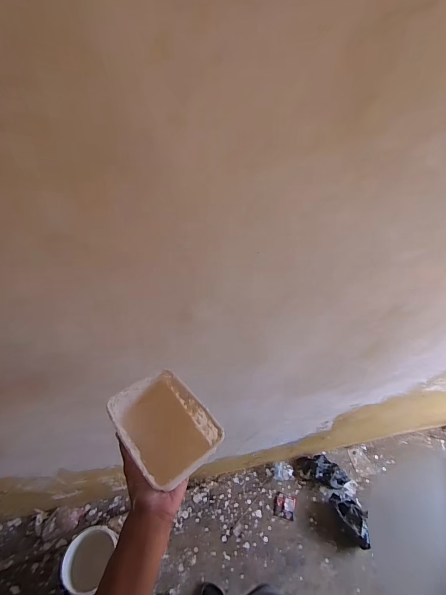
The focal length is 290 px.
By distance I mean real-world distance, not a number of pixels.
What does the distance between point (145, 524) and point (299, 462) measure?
123.3cm

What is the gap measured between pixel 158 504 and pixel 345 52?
0.59 meters

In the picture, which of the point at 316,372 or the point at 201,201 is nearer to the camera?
the point at 201,201

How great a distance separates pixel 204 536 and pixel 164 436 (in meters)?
1.02

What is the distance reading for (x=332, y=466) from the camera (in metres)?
1.33

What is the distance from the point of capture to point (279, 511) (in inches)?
49.26

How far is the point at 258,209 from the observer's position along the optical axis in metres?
0.43

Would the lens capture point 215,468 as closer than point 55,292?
No

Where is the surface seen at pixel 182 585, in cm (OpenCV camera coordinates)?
(-14.9, 106.9, 106.2)

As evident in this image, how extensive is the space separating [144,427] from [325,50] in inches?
21.95

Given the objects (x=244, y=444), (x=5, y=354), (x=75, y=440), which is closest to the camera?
(x=5, y=354)

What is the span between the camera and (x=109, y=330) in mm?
570

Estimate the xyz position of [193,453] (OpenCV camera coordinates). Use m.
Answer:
(-0.049, 0.258, 0.476)

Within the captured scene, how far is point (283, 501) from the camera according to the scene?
4.176ft

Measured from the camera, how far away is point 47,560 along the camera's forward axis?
1.07 m

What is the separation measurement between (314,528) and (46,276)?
1.44 m

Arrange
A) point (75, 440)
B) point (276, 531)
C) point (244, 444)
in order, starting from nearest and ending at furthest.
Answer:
1. point (75, 440)
2. point (244, 444)
3. point (276, 531)

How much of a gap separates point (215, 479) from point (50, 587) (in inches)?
26.50

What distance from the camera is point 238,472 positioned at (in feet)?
4.39

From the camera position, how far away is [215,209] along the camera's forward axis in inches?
16.19

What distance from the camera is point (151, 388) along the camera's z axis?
0.50m

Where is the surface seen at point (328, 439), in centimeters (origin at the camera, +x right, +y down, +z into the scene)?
(47.3, 63.8, 129.0)

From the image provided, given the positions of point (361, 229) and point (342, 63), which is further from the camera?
point (361, 229)
